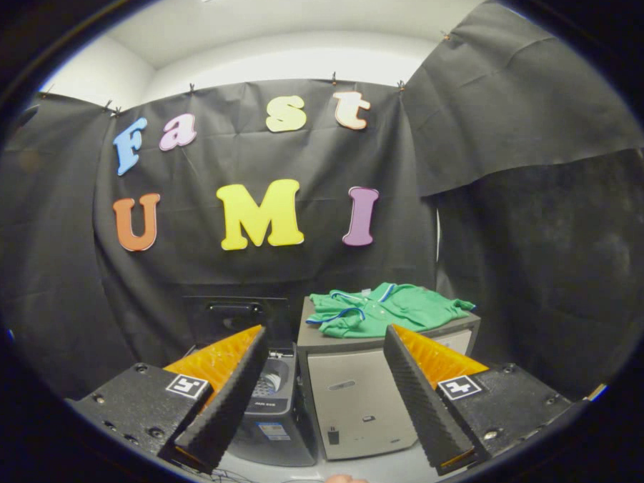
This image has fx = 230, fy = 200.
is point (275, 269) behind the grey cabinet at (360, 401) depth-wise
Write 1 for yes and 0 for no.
1

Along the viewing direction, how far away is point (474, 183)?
69.2 centimetres

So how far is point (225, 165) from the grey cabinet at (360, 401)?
108.9 centimetres

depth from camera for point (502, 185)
55.3 centimetres

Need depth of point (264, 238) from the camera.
95.5 centimetres

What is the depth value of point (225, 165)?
91.5 centimetres

